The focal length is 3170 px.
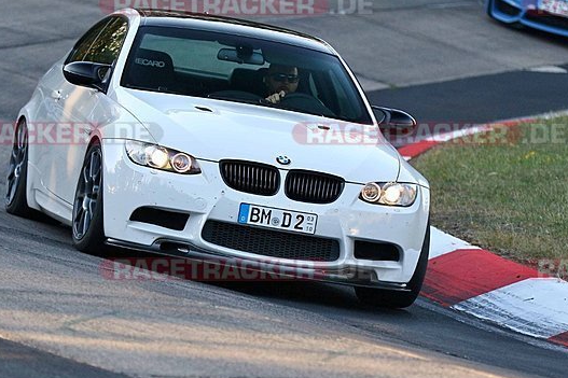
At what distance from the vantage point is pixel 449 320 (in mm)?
18821

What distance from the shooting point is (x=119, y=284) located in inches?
620

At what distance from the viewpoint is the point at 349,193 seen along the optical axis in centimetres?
1759

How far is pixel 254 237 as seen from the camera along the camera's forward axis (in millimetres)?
17284

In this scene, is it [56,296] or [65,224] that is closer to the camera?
[56,296]

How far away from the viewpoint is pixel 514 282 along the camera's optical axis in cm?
2033

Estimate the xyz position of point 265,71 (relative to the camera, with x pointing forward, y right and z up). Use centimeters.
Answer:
(2003, -12, 74)

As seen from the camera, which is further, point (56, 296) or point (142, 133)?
point (142, 133)

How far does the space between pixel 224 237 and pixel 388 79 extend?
1809cm

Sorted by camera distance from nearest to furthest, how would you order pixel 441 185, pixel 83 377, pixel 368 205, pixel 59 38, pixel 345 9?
pixel 83 377
pixel 368 205
pixel 441 185
pixel 59 38
pixel 345 9

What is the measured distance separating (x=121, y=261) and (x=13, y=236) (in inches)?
31.4

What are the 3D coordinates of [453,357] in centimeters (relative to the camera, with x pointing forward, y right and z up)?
(1547, 82, -82)

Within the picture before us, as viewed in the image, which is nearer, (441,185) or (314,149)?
(314,149)

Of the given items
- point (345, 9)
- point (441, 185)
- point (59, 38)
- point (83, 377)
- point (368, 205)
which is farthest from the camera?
point (345, 9)

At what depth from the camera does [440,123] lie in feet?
104

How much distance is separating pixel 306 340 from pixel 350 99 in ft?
20.1

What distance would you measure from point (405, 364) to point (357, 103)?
253 inches

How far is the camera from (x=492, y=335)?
18.2 m

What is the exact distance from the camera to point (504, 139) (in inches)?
1149

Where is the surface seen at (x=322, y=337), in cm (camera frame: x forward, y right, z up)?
(1464, 18, -69)

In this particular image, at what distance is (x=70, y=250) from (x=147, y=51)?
2.17 meters

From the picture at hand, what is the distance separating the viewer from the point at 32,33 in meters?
35.2

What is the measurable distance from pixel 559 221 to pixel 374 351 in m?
8.62
